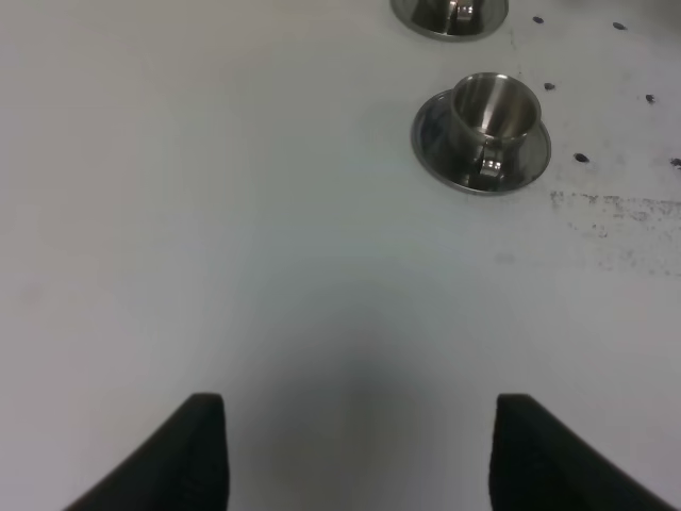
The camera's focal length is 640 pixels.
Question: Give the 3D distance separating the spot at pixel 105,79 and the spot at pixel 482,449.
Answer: Approximately 0.471 meters

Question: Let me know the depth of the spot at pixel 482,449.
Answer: Approximately 0.115 meters

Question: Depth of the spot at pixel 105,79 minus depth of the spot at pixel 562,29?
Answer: Approximately -0.087 meters

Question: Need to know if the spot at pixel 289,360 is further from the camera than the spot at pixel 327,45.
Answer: No

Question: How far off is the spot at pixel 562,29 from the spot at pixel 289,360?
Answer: Approximately 0.408 meters

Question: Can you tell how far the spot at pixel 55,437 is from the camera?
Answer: Approximately 0.343 meters

